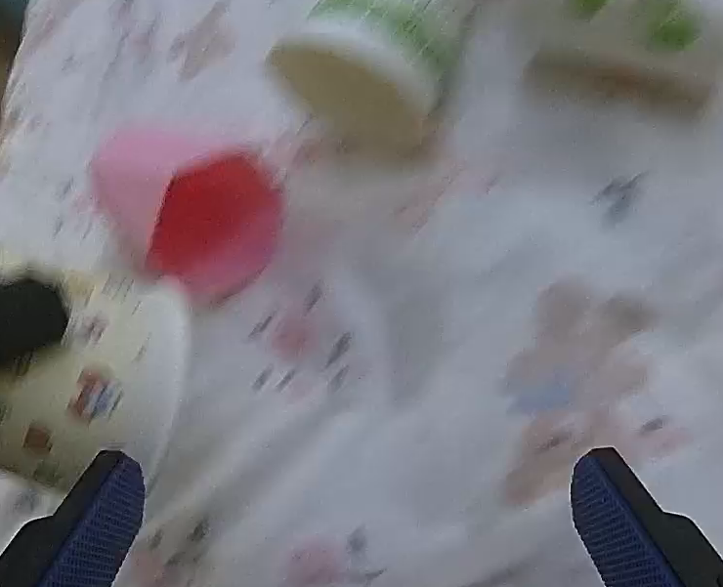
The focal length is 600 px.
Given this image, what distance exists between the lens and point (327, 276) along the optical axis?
0.823ft

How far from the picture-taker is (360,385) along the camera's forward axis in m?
0.228

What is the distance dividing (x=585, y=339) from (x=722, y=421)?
0.181 ft

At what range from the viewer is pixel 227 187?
24.1 centimetres

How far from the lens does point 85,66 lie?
1.339 feet

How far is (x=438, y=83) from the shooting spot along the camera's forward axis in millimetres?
230

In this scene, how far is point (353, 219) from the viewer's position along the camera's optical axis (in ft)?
0.838

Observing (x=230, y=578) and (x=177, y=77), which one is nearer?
(x=230, y=578)

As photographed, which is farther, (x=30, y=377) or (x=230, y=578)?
(x=230, y=578)

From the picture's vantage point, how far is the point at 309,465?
222 millimetres

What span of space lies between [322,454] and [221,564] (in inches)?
2.42

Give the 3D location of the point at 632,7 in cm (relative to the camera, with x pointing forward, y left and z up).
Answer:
(17.9, -9.5, 10.0)

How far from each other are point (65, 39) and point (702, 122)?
47.5cm

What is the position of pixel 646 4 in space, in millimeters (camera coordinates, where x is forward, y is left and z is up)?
(176, -100, 101)

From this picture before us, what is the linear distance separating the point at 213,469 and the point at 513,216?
0.157 meters

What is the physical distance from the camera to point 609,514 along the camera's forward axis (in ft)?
0.313

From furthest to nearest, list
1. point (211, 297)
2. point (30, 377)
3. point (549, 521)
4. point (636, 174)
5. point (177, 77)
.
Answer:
point (177, 77)
point (211, 297)
point (636, 174)
point (549, 521)
point (30, 377)

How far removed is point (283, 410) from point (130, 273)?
0.404 ft

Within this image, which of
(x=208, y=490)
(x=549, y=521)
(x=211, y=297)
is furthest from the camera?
(x=211, y=297)

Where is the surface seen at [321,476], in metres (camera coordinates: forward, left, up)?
(0.218, 0.015, -0.068)

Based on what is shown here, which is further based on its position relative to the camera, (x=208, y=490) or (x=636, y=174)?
(x=208, y=490)

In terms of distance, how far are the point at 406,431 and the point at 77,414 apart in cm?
11.9

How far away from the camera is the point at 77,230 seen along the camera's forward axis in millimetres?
343
